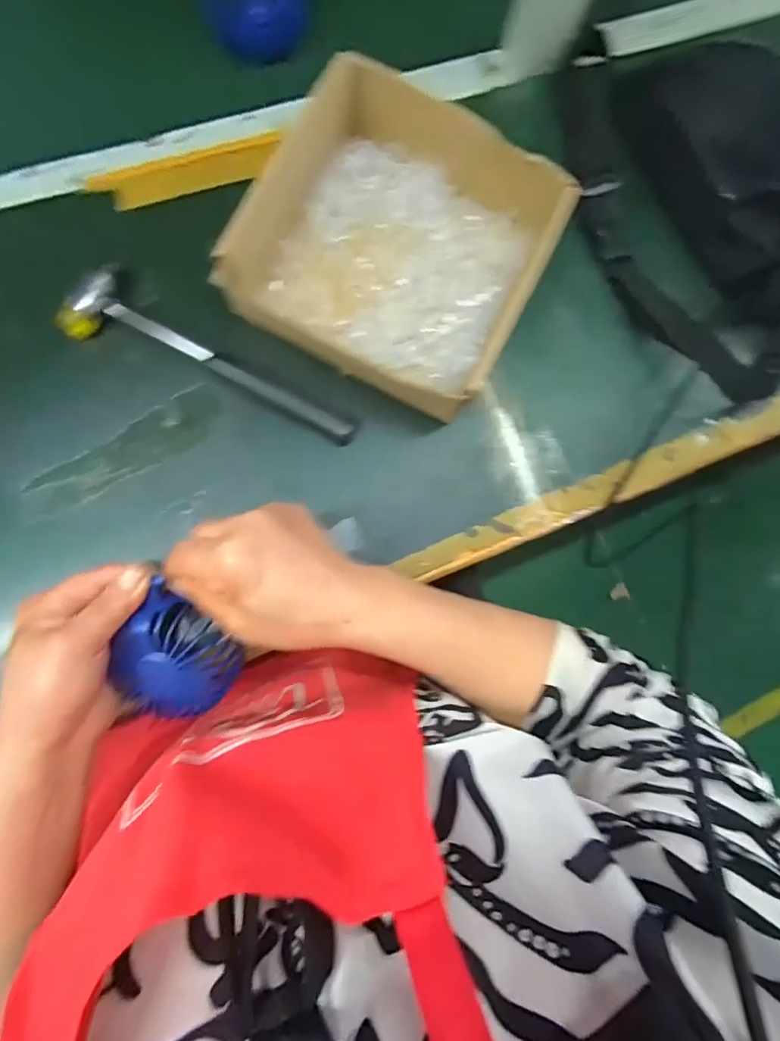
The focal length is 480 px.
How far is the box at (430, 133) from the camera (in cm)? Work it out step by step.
Edges: (266, 165), (524, 308)
Physical size across the view ≈ 23.7 cm
Size in pixels = √((524 - 266)² + (308 - 165)²) = 295 px
Distance = focal length × physical size / size in pixels = 480 × 23.7 / 295 = 38.6 cm
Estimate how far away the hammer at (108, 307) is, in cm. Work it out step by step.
Edges: (59, 308), (355, 426)
Physical size across the view ≈ 25.2 cm
Size in pixels = √((355 - 59)² + (426 - 308)²) = 319 px
Distance = focal length × physical size / size in pixels = 480 × 25.2 / 319 = 37.9 cm
